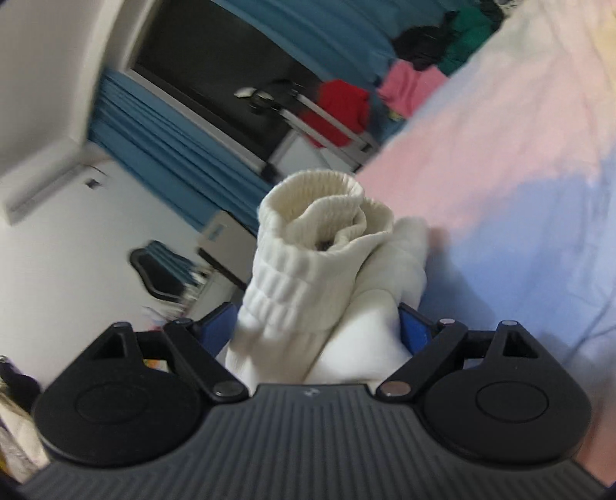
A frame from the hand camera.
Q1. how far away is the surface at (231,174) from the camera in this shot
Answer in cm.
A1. 191.0 cm

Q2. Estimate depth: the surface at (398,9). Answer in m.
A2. 1.128 m

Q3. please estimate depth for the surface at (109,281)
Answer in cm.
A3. 152.7 cm

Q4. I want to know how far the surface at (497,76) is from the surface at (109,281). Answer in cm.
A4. 209.8 cm

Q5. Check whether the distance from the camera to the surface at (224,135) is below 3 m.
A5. yes

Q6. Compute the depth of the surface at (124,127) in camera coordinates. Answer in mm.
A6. 1829 mm

